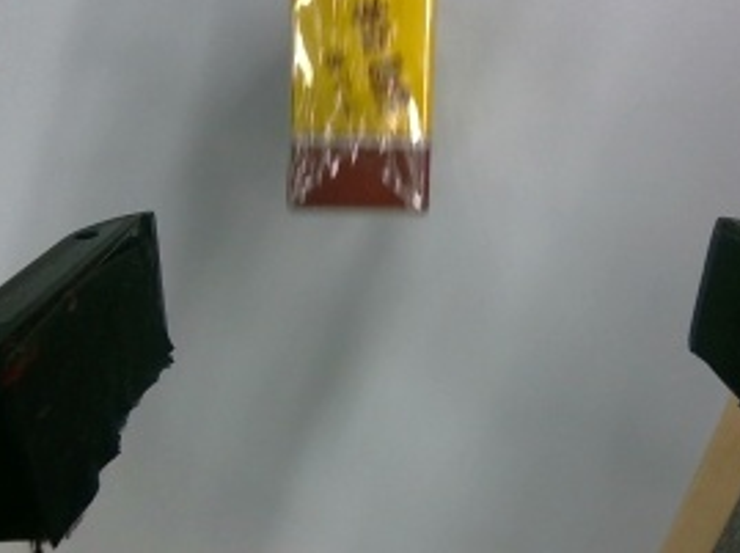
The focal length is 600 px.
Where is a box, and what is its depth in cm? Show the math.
Position in the image: (361, 45)
Endpoints: (294, 52), (434, 53)
Size in the image = sqrt((434 - 294)^2 + (53 - 52)^2) = 140 px
Real size ≈ 2.2 cm
Depth = focal length * real size / size in the image = 600 * 2.2 / 140 = 9.4 cm
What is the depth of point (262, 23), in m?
0.212
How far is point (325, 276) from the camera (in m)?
0.225
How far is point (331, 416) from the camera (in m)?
0.234
